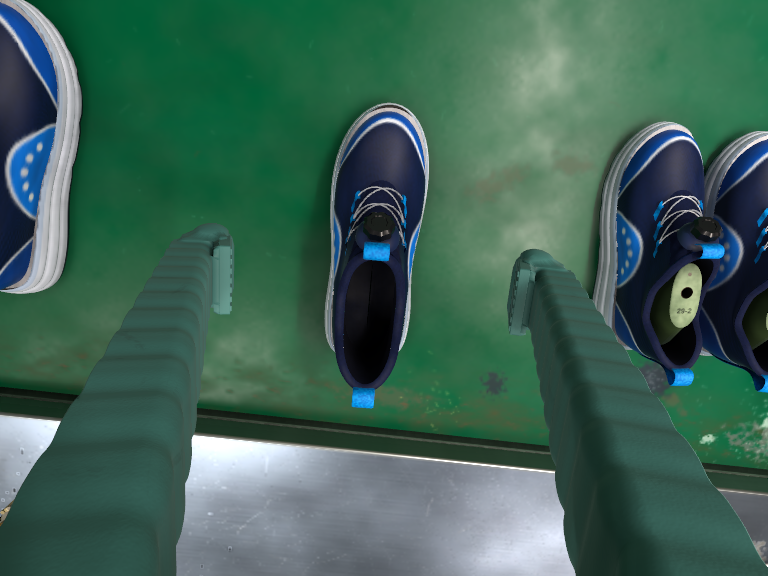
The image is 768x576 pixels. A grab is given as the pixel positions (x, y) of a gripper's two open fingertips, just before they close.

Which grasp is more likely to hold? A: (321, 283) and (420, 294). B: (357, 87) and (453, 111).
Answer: A

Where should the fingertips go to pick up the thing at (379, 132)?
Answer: [[315, 265], [431, 279]]

